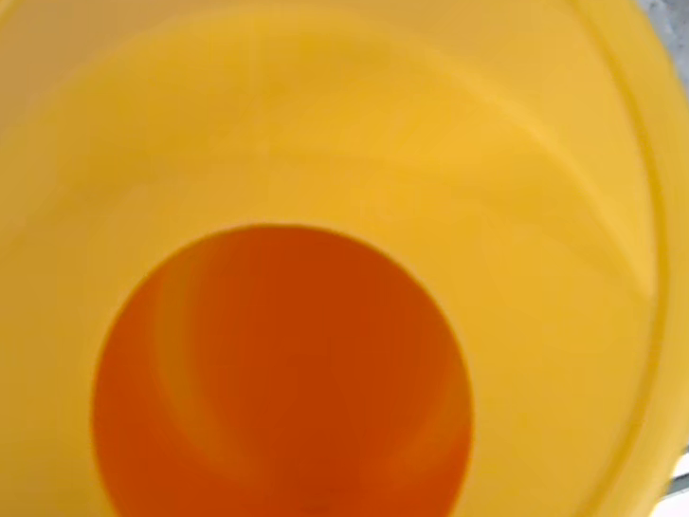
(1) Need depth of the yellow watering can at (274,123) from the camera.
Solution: 5.9cm
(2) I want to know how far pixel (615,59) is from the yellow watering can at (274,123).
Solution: 3.2cm
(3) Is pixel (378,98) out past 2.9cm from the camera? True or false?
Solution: true
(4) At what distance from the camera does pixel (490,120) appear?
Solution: 6.0cm
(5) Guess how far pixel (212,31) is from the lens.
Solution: 5.8cm
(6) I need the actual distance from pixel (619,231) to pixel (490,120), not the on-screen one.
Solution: 1.5cm
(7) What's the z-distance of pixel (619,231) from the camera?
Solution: 6.2cm
